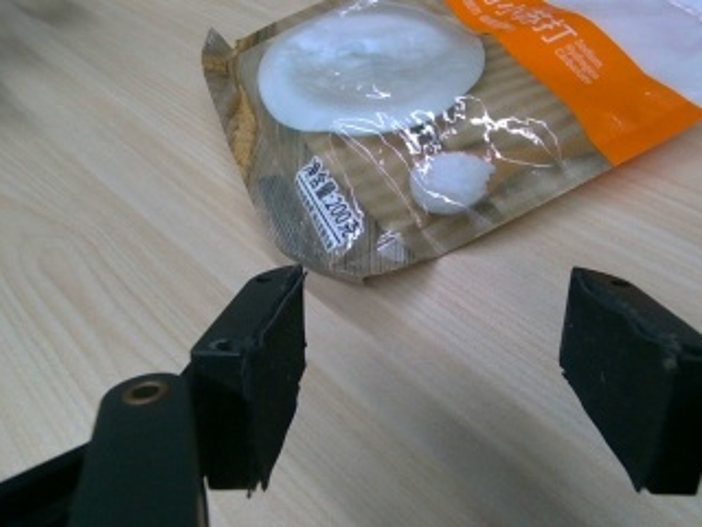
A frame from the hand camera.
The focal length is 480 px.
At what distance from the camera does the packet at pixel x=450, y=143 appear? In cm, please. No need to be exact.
About 16 cm
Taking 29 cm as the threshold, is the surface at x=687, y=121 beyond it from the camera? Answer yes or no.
No
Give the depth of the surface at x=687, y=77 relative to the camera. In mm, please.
About 154 mm
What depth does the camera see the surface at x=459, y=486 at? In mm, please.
About 121 mm
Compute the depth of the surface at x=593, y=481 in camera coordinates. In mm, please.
About 115 mm
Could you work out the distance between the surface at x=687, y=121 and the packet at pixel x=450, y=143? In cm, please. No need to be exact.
About 8 cm
